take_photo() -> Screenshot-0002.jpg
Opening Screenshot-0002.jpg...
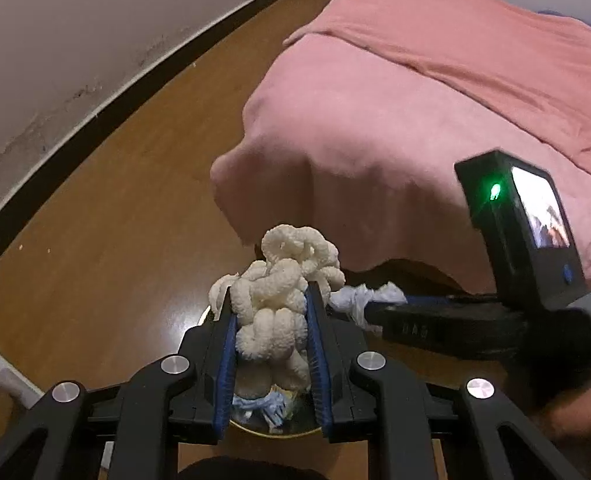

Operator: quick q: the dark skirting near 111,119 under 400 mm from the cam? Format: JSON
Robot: {"answer": false}
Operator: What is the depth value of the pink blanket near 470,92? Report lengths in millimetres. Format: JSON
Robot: {"answer_mm": 676}
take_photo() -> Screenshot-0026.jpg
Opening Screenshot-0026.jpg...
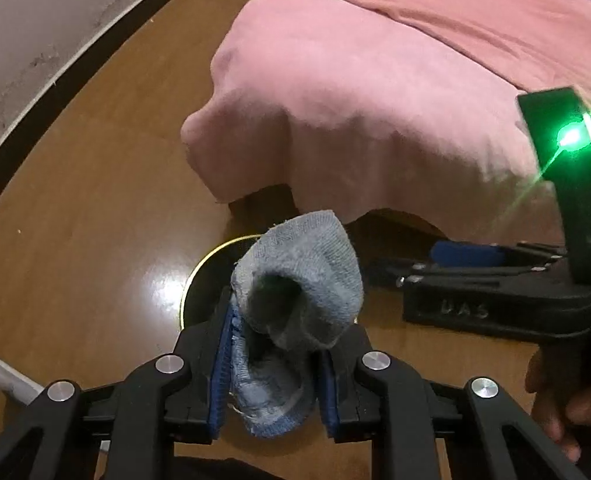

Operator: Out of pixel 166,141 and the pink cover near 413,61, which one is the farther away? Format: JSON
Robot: {"answer": "pixel 166,141"}
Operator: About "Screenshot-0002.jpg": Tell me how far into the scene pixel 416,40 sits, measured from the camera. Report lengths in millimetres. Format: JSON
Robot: {"answer_mm": 757}
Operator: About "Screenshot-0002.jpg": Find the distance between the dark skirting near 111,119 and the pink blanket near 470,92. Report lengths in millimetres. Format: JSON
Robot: {"answer_mm": 993}
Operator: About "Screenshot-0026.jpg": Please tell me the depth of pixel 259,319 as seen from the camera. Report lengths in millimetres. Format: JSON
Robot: {"answer_mm": 89}
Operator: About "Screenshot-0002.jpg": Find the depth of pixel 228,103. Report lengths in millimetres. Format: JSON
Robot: {"answer_mm": 1148}
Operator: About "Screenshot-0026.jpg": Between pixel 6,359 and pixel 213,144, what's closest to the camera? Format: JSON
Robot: {"answer": "pixel 213,144"}
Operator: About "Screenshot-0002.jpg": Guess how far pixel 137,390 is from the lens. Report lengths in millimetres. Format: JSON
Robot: {"answer_mm": 67}
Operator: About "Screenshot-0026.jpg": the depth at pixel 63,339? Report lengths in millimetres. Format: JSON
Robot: {"answer_mm": 593}
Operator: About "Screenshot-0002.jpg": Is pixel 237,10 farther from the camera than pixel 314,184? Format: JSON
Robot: {"answer": true}
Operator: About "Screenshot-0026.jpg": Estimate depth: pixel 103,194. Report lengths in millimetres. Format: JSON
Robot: {"answer_mm": 750}
